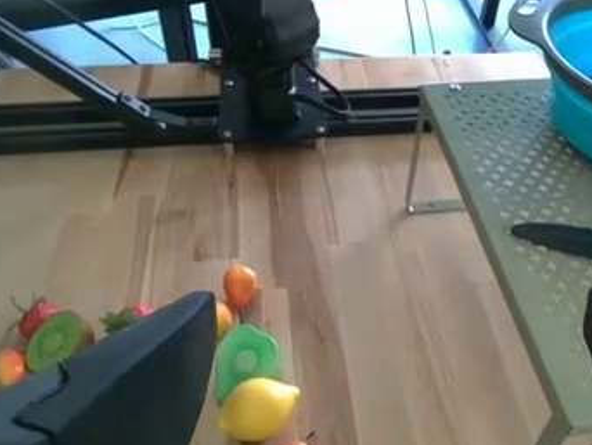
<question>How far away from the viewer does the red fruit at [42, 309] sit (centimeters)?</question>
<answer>45.6 centimeters.</answer>
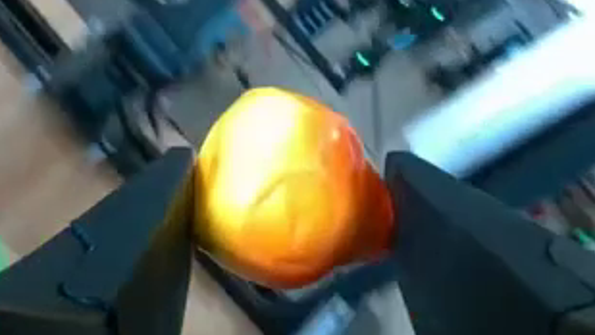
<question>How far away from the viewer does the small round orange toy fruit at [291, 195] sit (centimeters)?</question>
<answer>8.4 centimeters.</answer>
